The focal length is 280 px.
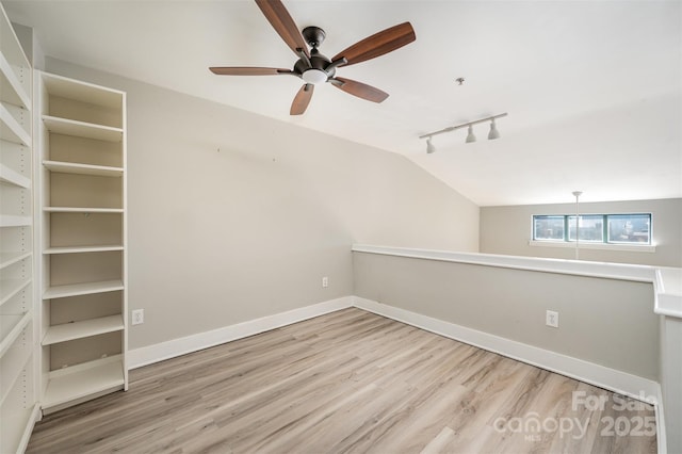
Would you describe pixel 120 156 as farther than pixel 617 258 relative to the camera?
No

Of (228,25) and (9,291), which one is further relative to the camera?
(228,25)

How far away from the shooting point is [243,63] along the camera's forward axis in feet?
6.89

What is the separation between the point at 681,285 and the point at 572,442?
102cm

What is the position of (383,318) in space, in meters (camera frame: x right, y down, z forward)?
(0.51, 1.11, 3.43)

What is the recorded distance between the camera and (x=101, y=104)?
2127 millimetres

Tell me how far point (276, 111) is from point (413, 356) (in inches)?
107

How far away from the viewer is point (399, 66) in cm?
209

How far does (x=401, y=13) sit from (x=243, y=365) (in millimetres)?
2725

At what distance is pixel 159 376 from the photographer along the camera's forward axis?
7.13ft

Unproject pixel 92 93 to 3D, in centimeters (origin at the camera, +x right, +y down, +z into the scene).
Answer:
(-170, -91, 192)

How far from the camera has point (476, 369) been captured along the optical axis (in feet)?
7.40

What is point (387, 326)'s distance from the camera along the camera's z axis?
124 inches

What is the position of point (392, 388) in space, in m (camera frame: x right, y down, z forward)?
(0.37, 1.16, 2.03)

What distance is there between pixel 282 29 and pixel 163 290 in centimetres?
223

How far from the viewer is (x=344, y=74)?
7.20 ft

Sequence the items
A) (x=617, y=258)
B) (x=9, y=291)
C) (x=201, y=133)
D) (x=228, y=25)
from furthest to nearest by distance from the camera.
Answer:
1. (x=617, y=258)
2. (x=201, y=133)
3. (x=228, y=25)
4. (x=9, y=291)

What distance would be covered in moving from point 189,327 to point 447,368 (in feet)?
7.46

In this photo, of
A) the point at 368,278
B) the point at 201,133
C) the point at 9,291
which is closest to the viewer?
the point at 9,291

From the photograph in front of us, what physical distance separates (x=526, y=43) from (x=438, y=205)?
147 inches

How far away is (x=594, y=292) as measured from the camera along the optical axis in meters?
2.05

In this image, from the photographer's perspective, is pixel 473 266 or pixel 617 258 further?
pixel 617 258

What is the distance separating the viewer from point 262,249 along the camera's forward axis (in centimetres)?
303
